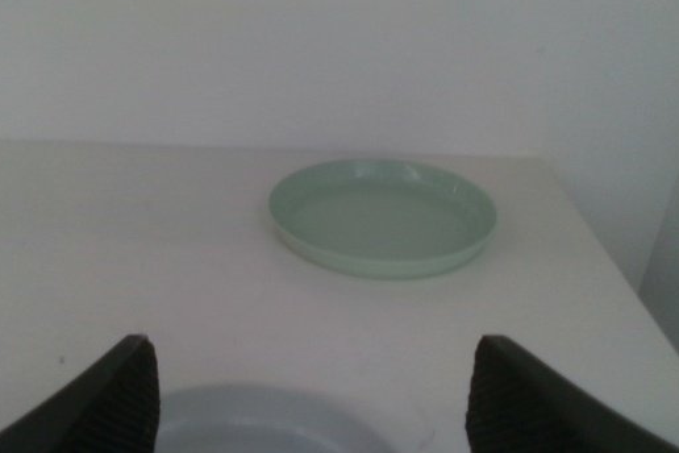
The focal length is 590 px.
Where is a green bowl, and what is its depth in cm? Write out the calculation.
Location: (383, 217)
Endpoints: (274, 219), (495, 219)
Size in the image = 495 - 274 = 221 px
Actual size ~ 17.4 cm
Depth = focal length * actual size / size in the image = 590 * 17.4 / 221 = 46.5 cm
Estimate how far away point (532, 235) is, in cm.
48.4
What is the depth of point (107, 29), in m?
0.593
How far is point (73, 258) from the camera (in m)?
0.444
